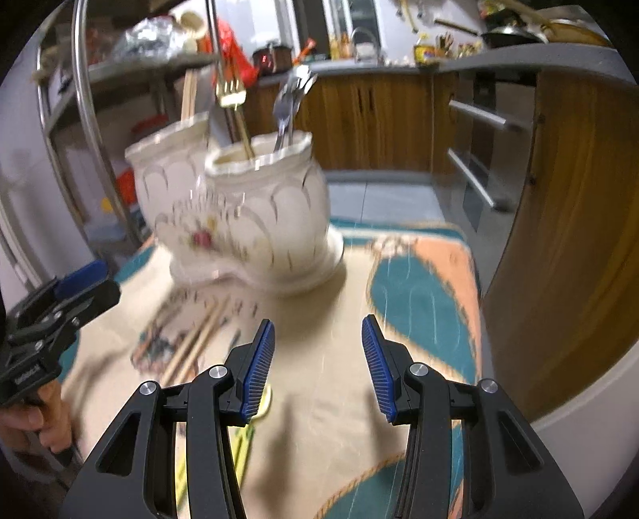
Which is closer to where the photo was taken from, point (x=294, y=398) or point (x=377, y=66)? Answer: point (x=294, y=398)
How far is point (x=262, y=146) from me, looking through this camera? Answer: roughly 182 millimeters
How much more distant from the viewpoint is point (x=257, y=70) than point (x=355, y=430)? Answer: roughly 973 millimeters
Depth comparison between point (x=391, y=301) and point (x=411, y=121): which is farther? Answer: point (x=411, y=121)
